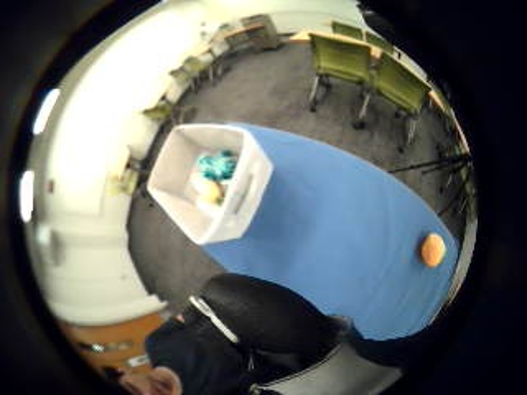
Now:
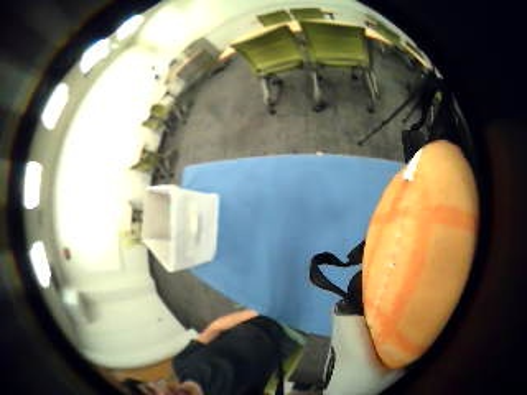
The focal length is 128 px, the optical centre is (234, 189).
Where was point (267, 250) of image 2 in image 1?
[317, 242]
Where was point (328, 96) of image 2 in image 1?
[369, 119]
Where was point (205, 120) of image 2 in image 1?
[237, 90]
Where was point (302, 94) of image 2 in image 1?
[346, 107]
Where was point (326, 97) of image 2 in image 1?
[367, 120]
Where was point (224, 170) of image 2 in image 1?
[288, 144]
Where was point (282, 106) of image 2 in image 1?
[323, 108]
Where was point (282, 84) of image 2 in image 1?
[330, 89]
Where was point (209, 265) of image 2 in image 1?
[235, 243]
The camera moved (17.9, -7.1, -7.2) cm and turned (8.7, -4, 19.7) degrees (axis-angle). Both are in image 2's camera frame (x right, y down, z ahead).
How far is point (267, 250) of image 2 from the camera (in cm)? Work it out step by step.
In image 1: (317, 242)
Lens distortion: too large to triangulate
Depth ≈ 30.9 cm
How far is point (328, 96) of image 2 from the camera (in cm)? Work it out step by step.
In image 1: (369, 119)
Lens distortion: too large to triangulate
Depth ≈ 83.4 cm
